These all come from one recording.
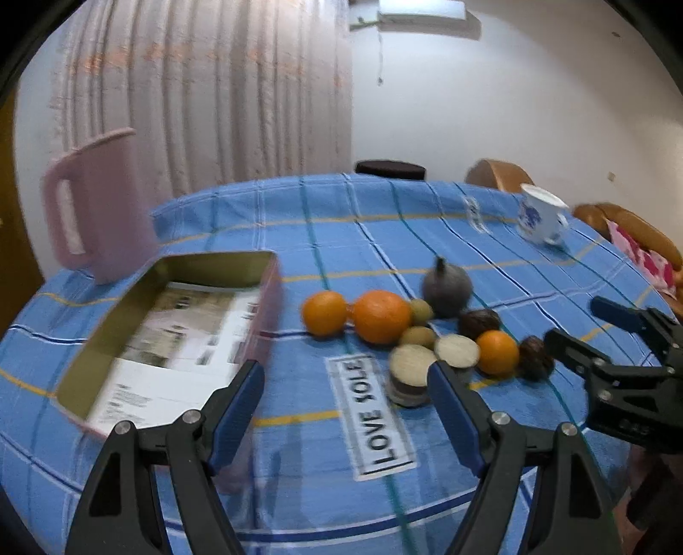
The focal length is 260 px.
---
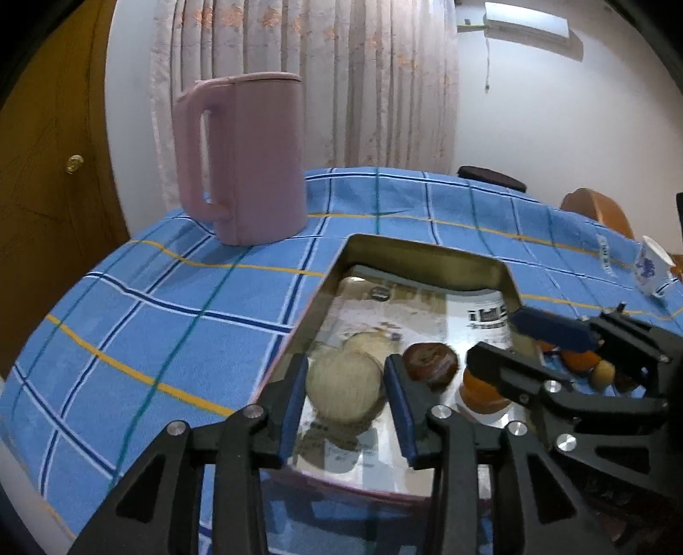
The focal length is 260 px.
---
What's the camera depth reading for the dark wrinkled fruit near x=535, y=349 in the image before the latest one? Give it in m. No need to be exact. Around 0.16m.
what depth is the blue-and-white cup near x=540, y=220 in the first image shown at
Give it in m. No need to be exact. Around 0.37m.
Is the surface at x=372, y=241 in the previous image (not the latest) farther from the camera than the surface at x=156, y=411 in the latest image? Yep.
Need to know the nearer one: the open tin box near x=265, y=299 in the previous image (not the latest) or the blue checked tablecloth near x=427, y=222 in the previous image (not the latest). The open tin box.
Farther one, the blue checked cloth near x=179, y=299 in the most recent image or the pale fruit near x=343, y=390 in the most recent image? The blue checked cloth.
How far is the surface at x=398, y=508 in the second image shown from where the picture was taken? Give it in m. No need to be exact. Around 0.10m.
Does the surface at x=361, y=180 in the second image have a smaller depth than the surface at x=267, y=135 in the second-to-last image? Yep.
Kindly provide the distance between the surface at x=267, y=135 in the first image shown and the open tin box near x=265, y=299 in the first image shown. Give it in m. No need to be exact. Around 1.48m.
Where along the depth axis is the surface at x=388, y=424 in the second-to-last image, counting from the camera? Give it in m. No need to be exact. Around 0.15m.
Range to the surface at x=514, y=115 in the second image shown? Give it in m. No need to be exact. Around 1.61m.
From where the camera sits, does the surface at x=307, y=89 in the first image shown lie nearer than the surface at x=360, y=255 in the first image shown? Nope.
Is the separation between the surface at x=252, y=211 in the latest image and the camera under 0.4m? Yep.
